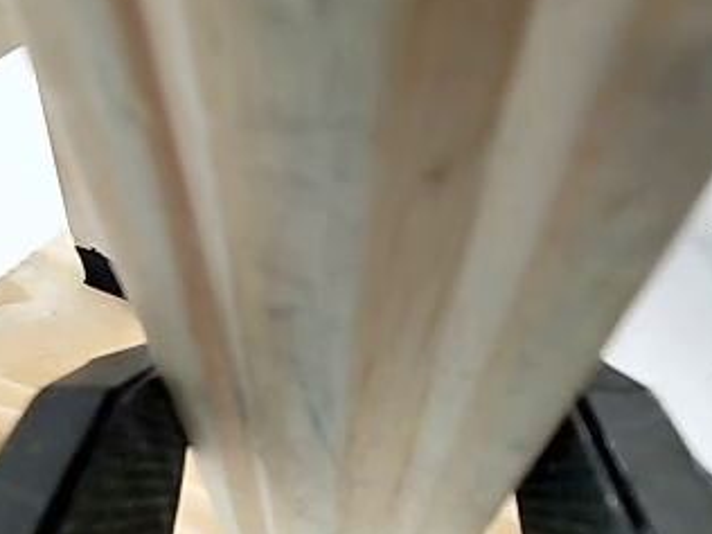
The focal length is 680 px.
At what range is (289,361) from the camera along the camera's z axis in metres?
0.07

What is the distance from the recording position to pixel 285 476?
0.08 meters

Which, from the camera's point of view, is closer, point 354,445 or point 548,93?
point 548,93

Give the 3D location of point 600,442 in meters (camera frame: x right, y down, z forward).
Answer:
(0.023, 0.017, 0.065)

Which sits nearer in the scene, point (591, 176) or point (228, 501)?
point (591, 176)

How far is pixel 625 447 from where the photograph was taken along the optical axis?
6.4 cm

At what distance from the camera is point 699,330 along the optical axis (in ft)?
1.10

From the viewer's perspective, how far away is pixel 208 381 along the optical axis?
0.242 feet

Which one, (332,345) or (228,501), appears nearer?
(332,345)

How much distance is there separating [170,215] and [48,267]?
25.0cm

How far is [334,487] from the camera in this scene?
8.0 cm

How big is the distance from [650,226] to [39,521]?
0.06 meters

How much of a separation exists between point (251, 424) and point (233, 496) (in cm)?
2.3

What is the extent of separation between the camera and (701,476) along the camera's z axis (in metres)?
0.06

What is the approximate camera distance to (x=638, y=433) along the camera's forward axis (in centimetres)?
6.6

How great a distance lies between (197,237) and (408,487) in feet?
0.13

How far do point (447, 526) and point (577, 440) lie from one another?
0.085 feet

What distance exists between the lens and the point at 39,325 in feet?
0.83

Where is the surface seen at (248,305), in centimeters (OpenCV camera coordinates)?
(-1.0, 0.4, 6.2)

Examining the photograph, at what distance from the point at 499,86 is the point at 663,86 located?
10mm

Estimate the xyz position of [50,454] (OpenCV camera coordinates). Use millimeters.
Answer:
(-29, 18, 63)
